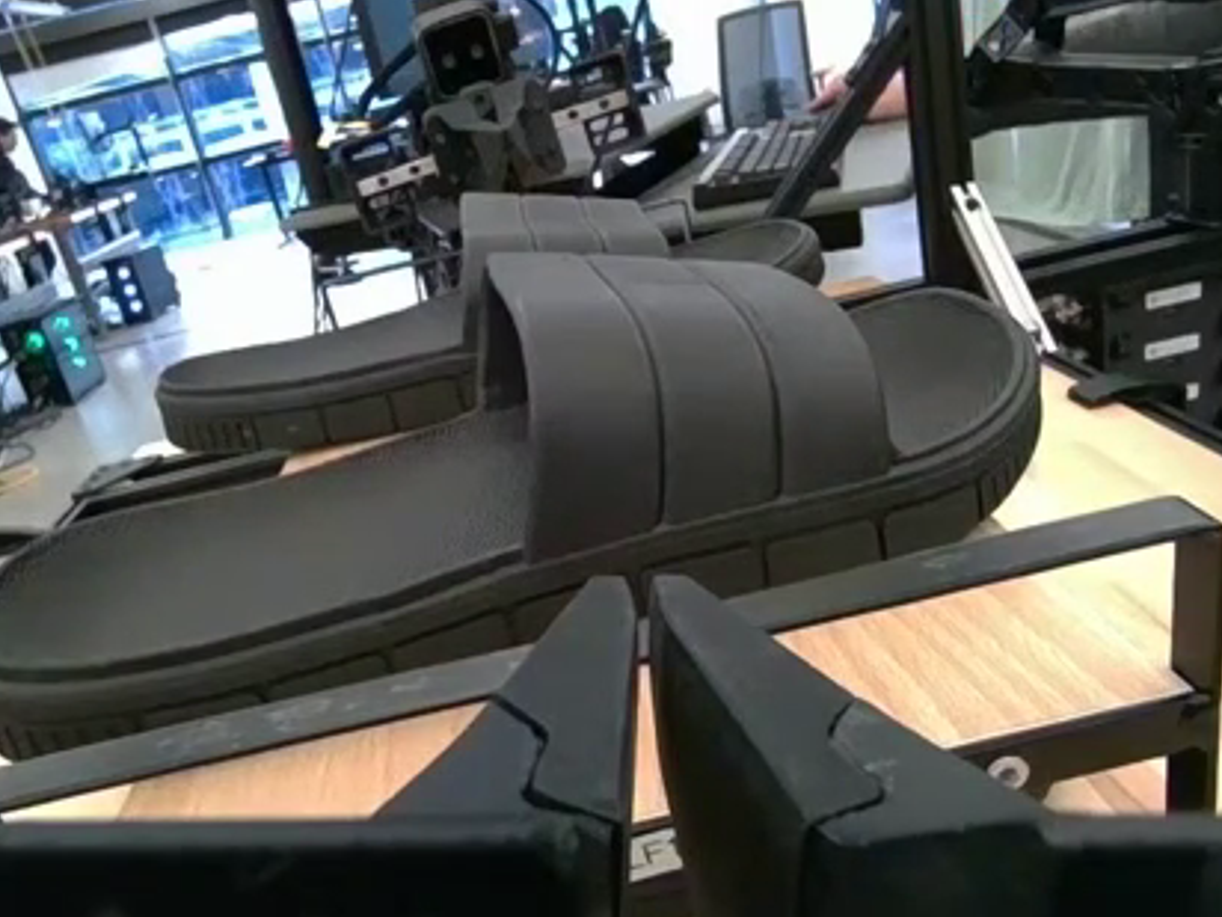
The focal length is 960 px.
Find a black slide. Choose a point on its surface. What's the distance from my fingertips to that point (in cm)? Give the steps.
Where the fingertips would meet: pixel (634, 608), depth: about 11.0 cm
Black slide: pixel (737, 434), depth: about 20.1 cm
Ahead = object depth - fingertip depth = 20.1 - 11.0 = 9.1 cm
Right of the fingertips: about 3.0 cm
Down from the fingertips: about -2.0 cm
Total distance = sqrt(ahead^2 + right^2 + down^2) = sqrt(9.1^2 + 3.0^2 + (-2.0)^2) = 9.8 cm
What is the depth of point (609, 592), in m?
0.100
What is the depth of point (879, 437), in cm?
20.7
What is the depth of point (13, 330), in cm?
488.9
